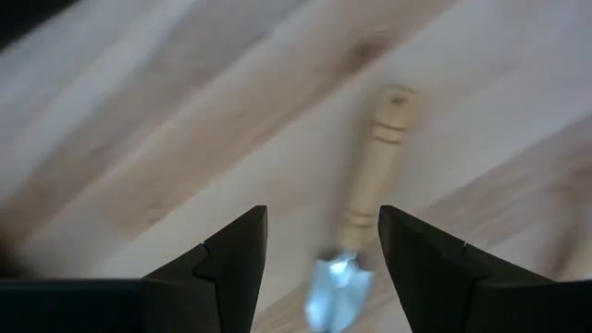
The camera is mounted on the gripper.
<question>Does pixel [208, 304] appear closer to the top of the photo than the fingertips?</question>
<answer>No.</answer>
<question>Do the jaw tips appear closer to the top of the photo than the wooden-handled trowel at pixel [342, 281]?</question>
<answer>Yes.</answer>
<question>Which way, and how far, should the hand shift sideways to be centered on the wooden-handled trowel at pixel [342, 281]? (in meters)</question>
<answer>0.025 m right, approximately.</answer>
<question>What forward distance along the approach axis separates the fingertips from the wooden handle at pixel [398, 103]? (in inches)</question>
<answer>I'd say 4.1 in.</answer>
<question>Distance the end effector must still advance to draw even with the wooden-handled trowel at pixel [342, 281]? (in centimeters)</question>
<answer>Close to 9.9 cm.</answer>
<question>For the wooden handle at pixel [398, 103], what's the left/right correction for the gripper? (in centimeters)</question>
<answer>5.5 cm right, approximately.</answer>
